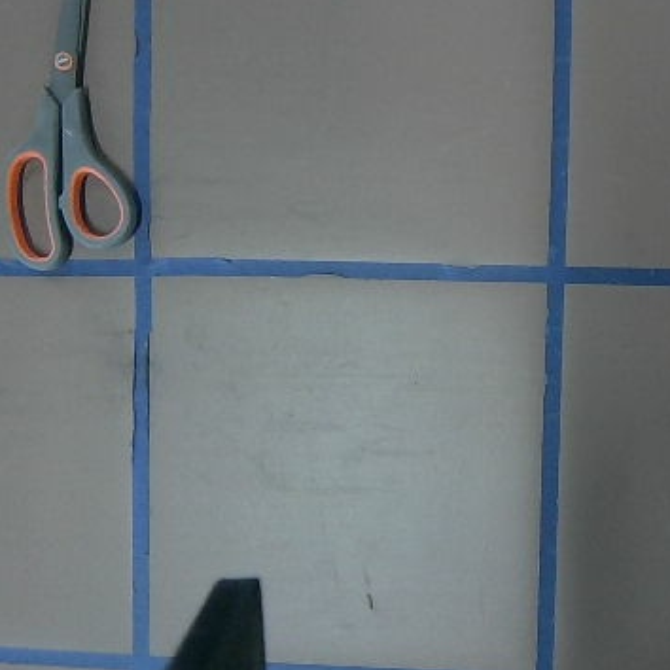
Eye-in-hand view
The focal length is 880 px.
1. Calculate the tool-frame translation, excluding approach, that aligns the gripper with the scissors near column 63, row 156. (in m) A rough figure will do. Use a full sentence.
To line the gripper up with the scissors near column 63, row 156 in its own frame, it should move 0.24 meters to the left and 0.09 meters up.
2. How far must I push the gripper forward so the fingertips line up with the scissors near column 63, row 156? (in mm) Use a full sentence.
Counting only the direction the gripper points, the scissors near column 63, row 156 is ahead of the jaw tips by 362 millimeters.
